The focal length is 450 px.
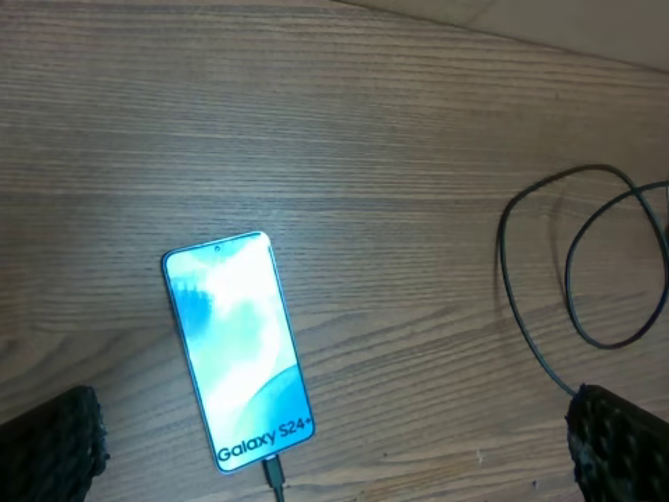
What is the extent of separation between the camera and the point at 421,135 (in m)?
0.395

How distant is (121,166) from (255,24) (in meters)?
0.147

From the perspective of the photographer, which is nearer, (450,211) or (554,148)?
(450,211)

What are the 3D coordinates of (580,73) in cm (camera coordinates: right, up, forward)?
(25.9, 18.7, 48.1)

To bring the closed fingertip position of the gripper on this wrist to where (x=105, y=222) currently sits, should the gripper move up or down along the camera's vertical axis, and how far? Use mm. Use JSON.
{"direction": "up", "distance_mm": 53}

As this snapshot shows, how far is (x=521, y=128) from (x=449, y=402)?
0.267 meters

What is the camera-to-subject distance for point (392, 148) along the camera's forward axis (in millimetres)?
383

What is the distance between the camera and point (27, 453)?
65mm

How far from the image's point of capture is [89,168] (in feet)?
0.950

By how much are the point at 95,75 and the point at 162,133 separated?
5.4 centimetres

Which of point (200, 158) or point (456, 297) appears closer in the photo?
point (200, 158)

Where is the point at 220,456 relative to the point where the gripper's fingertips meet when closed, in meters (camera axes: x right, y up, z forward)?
(-0.074, -0.107, 0.212)

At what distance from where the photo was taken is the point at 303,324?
0.344 m

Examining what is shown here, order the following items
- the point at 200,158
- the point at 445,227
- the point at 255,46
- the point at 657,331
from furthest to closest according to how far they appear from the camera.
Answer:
the point at 657,331 → the point at 445,227 → the point at 255,46 → the point at 200,158

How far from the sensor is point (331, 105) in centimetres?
36.2

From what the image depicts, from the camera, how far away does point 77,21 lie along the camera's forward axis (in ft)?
0.953

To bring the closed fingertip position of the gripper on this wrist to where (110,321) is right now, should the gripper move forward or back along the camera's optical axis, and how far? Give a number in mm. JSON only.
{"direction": "forward", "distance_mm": 195}

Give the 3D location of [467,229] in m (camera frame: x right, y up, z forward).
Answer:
(0.119, 0.019, 0.411)

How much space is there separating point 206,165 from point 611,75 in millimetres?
453

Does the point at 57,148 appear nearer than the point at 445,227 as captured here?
Yes

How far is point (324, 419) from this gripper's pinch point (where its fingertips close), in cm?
27.0

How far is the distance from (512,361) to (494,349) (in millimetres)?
26

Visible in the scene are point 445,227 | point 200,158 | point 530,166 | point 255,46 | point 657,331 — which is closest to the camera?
point 200,158

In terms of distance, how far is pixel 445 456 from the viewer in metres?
0.390

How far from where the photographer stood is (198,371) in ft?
0.998

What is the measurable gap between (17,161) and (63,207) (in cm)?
3.8

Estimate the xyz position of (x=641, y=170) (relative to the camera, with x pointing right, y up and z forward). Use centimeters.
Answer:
(34.5, 9.0, 51.4)
